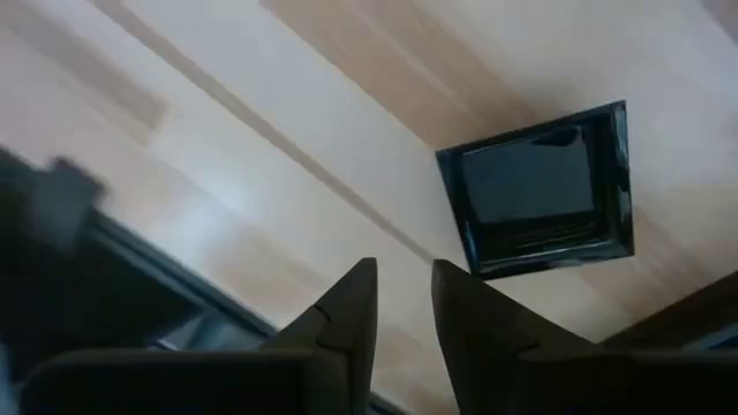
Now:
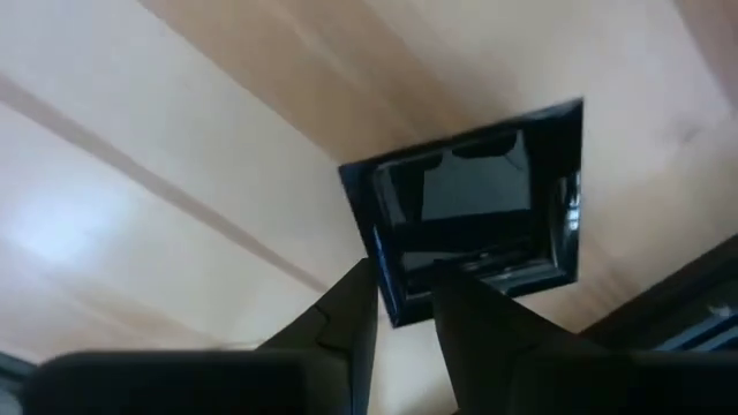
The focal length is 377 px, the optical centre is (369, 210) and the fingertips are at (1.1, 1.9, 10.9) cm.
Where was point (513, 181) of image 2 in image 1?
[577, 169]
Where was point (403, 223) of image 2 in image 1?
[485, 199]
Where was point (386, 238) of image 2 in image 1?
[470, 208]
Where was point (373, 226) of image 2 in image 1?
[461, 202]
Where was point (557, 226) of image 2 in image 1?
[614, 207]
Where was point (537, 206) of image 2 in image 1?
[598, 191]
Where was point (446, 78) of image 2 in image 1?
[516, 88]
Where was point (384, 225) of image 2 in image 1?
[468, 197]
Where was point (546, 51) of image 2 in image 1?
[595, 66]
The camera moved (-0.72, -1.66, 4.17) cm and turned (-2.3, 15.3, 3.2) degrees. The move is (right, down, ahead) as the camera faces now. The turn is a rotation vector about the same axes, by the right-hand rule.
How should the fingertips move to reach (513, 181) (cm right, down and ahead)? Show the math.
In image 1: (577, 169)
Lens distortion: small
With the camera's turn undone = (577, 169) rotated by (2.3, -15.3, -3.2) degrees = (458, 151)
Shift in x = 458 − 513 = -55 px
Pixels from centre = 458 − 369 = 89 px
Depth = (focal length × move right − pixels from centre × move ahead) ÷ shift = (377 × (-0.72) − 89 × 4.17) ÷ (-55) = (-271.44 − 371.13) ÷ (-55) = -642.57 ÷ (-55) = 11.7 cm
Right of the camera = (x − centre x) × depth ÷ focal length = (513 − 369) × 11.7 ÷ 377 = 4.5 cm
Down from the camera = (y − centre y) × depth ÷ focal length = (181 − 210) × 11.7 ÷ 377 = -0.9 cm
Offset = (right, down, depth) − fingertips = (4.5, -0.9, 11.7) − (1.1, 1.9, 10.9) = (3.4, -2.8, 0.8) cm
If I closed now, would that point be between the fingertips? no
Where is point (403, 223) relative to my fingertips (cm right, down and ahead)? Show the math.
In image 1: (485, 199)
Lens distortion: small
With the camera's turn undone = (485, 199) rotated by (2.3, -15.3, -3.2) degrees = (380, 181)
Shift in y = 181 − 223 = -42 px
Pixels from centre = 181 − 210 = -29 px
Depth = (focal length × move down − pixels from centre × move ahead) ÷ shift = (377 × (-1.66) − (-29) × 4.17) ÷ (-42) = (-625.82 − (-120.93)) ÷ (-42) = -504.89 ÷ (-42) = 12.0 cm
Right of the camera = (x − centre x) × depth ÷ focal length = (403 − 369) × 12.0 ÷ 377 = 1.1 cm
Down from the camera = (y − centre y) × depth ÷ focal length = (223 − 210) × 12.0 ÷ 377 = 0.4 cm
Offset = (right, down, depth) − fingertips = (1.1, 0.4, 12.0) − (1.1, 1.9, 10.9) = (0.0, -1.5, 1.1) cm
If I closed now, would that point be between the fingertips? no
